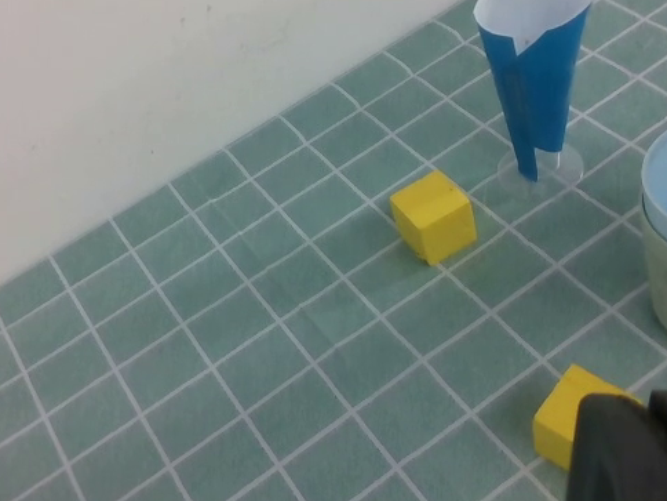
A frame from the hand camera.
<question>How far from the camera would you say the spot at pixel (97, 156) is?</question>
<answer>60.4 centimeters</answer>
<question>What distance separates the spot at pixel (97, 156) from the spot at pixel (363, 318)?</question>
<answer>23.5 centimeters</answer>
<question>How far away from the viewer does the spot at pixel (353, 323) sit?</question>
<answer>51.6 centimeters</answer>
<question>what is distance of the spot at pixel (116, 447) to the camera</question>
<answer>49.7 centimeters</answer>
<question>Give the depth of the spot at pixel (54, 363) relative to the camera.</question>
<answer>55.3 centimeters</answer>
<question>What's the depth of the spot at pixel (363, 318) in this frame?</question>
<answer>51.7 centimeters</answer>
